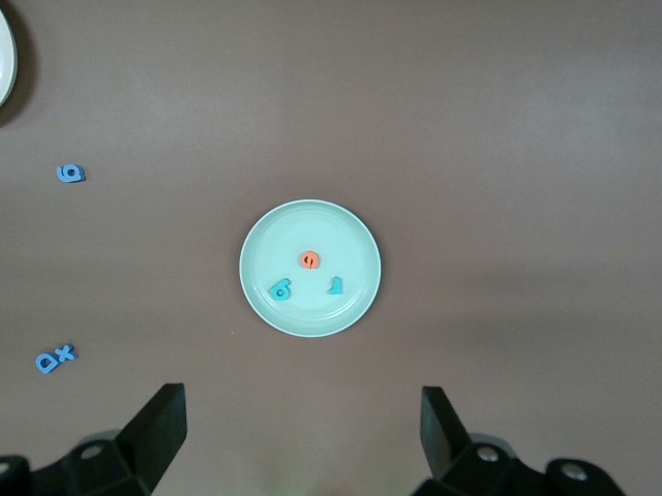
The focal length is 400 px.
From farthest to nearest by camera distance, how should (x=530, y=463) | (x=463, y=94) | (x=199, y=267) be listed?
(x=530, y=463) > (x=199, y=267) > (x=463, y=94)

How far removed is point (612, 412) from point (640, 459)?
0.307 ft

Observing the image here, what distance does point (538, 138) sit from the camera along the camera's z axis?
54.7 cm

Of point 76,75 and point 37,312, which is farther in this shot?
point 37,312

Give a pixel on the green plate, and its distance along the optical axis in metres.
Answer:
(358, 243), 0.572 metres

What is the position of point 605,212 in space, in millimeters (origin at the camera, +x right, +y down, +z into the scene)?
(385, -53, 561)

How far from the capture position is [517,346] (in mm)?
600

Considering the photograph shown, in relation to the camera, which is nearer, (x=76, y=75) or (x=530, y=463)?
(x=76, y=75)

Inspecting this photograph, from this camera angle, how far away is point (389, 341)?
1.986 ft

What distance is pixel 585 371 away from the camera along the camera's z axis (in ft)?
1.978

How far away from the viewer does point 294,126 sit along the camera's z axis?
55.3 cm

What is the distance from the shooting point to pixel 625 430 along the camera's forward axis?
0.618 meters

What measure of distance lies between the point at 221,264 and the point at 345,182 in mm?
218

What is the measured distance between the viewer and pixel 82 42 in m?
0.540

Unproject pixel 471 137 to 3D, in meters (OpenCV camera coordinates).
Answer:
(0.189, -0.154, 0.549)

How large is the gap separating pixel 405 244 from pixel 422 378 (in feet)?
0.696

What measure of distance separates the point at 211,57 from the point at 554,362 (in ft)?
2.181

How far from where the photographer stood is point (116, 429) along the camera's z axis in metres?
0.646
